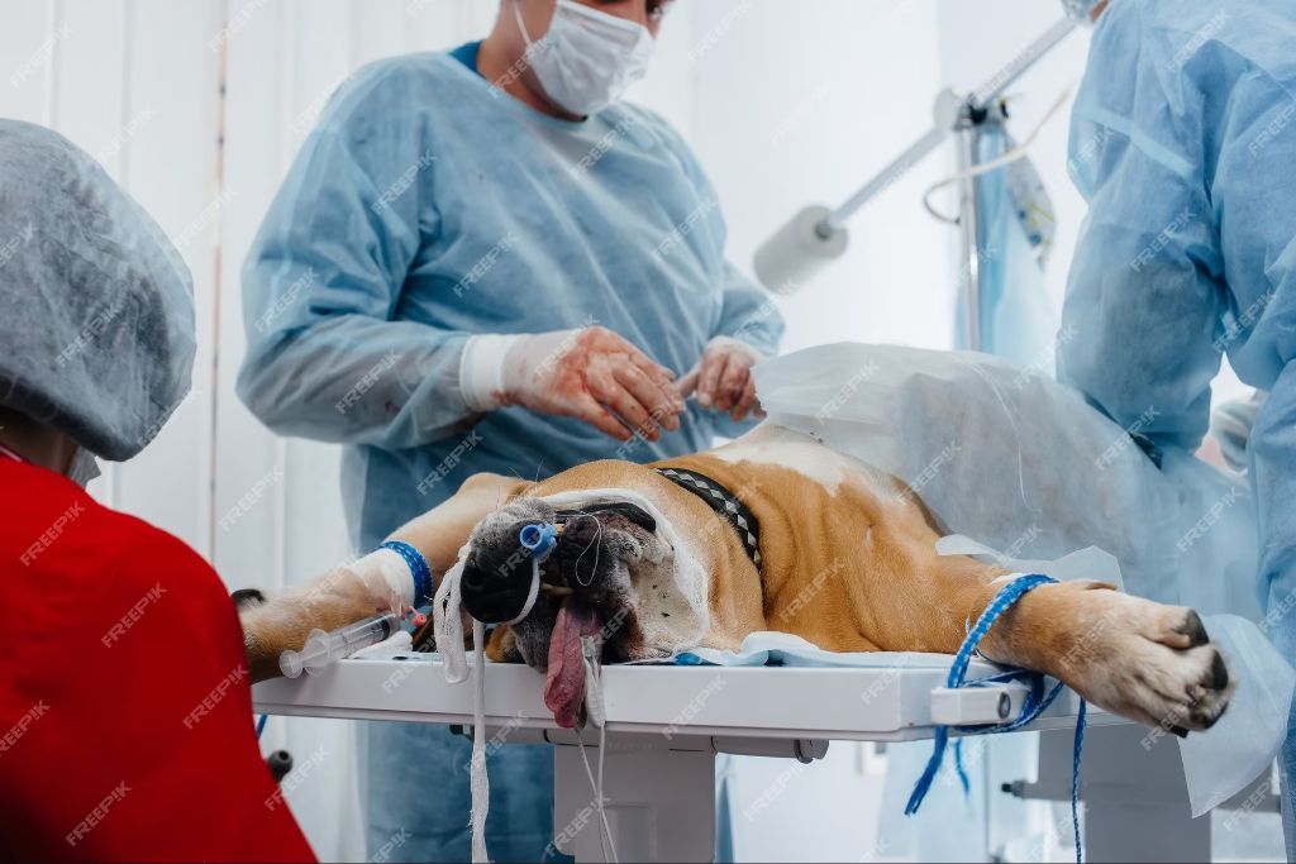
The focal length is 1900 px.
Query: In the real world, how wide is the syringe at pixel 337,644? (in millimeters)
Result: about 23 mm
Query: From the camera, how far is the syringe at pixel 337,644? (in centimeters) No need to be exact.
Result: about 158 cm
